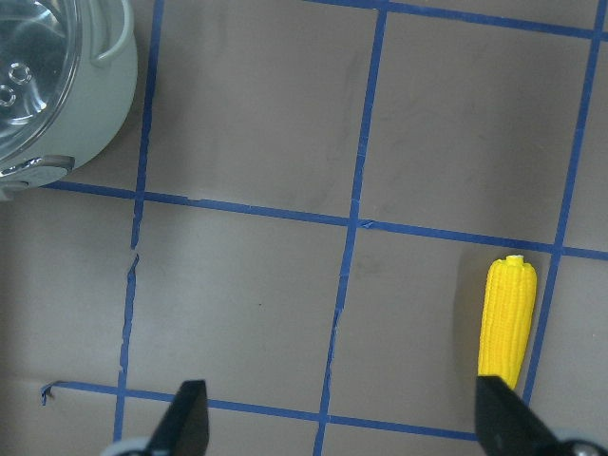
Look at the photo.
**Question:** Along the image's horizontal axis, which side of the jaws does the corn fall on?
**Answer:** Right.

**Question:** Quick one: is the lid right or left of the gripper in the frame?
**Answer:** Left.

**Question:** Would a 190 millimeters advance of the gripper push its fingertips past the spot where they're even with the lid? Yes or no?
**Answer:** No.

